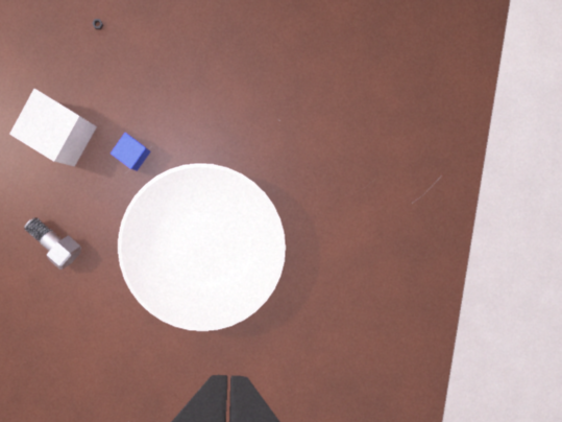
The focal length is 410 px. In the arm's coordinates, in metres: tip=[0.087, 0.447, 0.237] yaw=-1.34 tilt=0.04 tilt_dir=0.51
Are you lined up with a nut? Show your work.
Nut: at (97, 27)
Spot straight below the gripper: (237, 261)
Gap right in the image ≈ -0.161 m
Gap up in the image ≈ 0.249 m
Image right, in the arm's axes = (cos(yaw), sin(yaw)) = (cos(-1.34), sin(-1.34)) = (0.229, -0.973)
Image up, in the arm's axes = (-sin(yaw), cos(yaw)) = (0.973, 0.229)
Move = gap right × image right + gap up × image up = -0.161 × (0.229, -0.973) + 0.249 × (0.973, 0.229) = (0.205, 0.214) m
New position = tip + move = (0.087, 0.447) + (0.205, 0.214) = (0.292, 0.661) m
Length of the move = √(0.205² + 0.214²) = 0.296 m
Lined up (within 0.02 m)? 0.296 ≥ 0.02, so no
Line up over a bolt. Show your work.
Bolt: at (53, 242)
Spot straight below the gripper: (237, 261)
Gap right in the image ≈ -0.202 m
Gap up in the image ≈ 0.016 m
Image right, in the arm's axes = (cos(yaw), sin(yaw)) = (cos(-1.34), sin(-1.34)) = (0.229, -0.973)
Image up, in the arm's axes = (-sin(yaw), cos(yaw)) = (0.973, 0.229)
Move = gap right × image right + gap up × image up = -0.202 × (0.229, -0.973) + 0.016 × (0.973, 0.229) = (-0.031, 0.200) m
New position = tip + move = (0.087, 0.447) + (-0.031, 0.200) = (0.056, 0.647) m
Length of the move = √((-0.031)² + 0.200²) = 0.202 m
Lined up before the move (within 0.02 m)? 0.202 ≥ 0.02, so no
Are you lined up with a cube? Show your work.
Cube: at (52, 130)
Spot straight below the gripper: (237, 261)
Gap right in the image ≈ -0.190 m
Gap up in the image ≈ 0.131 m
Image right, in the arm's axes = (cos(yaw), sin(yaw)) = (cos(-1.34), sin(-1.34)) = (0.229, -0.973)
Image up, in the arm's axes = (-sin(yaw), cos(yaw)) = (0.973, 0.229)
Move = gap right × image right + gap up × image up = -0.190 × (0.229, -0.973) + 0.131 × (0.973, 0.229) = (0.084, 0.215) m
New position = tip + move = (0.087, 0.447) + (0.084, 0.215) = (0.171, 0.662) m
Length of the move = √(0.084² + 0.215²) = 0.231 m
Lined up (within 0.02 m)? 0.231 ≥ 0.02, so no
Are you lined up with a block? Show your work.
Block: at (130, 151)
Spot straight below the gripper: (237, 261)
Gap right in the image ≈ -0.117 m
Gap up in the image ≈ 0.115 m
Image right, in the arm's axes = (cos(yaw), sin(yaw)) = (cos(-1.34), sin(-1.34)) = (0.229, -0.973)
Image up, in the arm's axes = (-sin(yaw), cos(yaw)) = (0.973, 0.229)
Move = gap right × image right + gap up × image up = -0.117 × (0.229, -0.973) + 0.115 × (0.973, 0.229) = (0.085, 0.140) m
New position = tip + move = (0.087, 0.447) + (0.085, 0.140) = (0.172, 0.587) m
Length of the move = √(0.085² + 0.140²) = 0.164 m
Lined up (within 0.02 m)? 0.164 ≥ 0.02, so no
